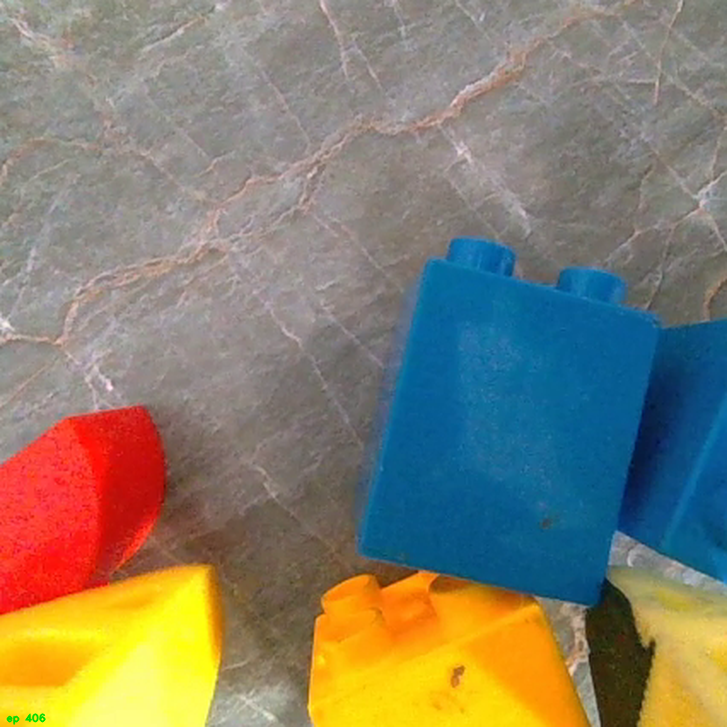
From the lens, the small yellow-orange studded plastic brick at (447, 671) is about 8.1 cm away.
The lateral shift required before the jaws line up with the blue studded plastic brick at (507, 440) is 1.4 cm to the right.
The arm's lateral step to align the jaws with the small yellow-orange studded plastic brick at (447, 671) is 0.6 cm to the right.
